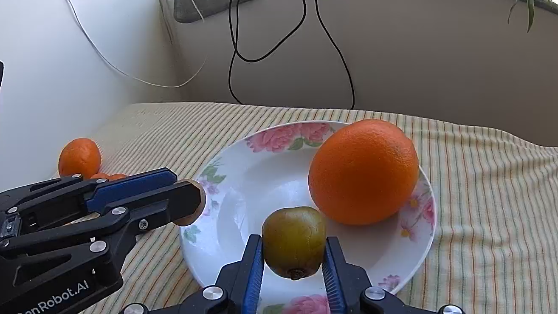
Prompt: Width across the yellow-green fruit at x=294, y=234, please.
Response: 2.7 cm

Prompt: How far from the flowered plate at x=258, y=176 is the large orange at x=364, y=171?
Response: 10.4 cm

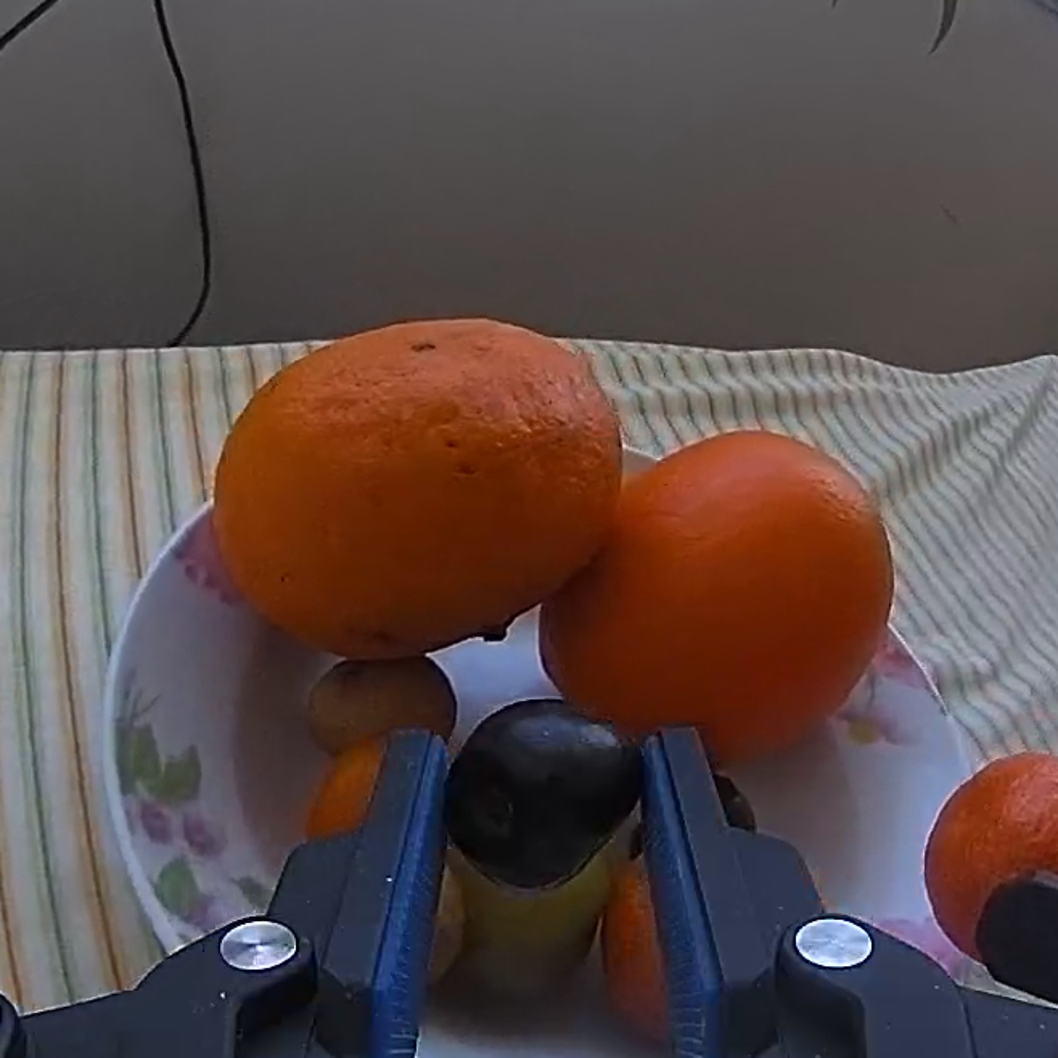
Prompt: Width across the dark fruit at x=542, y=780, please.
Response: 2.3 cm

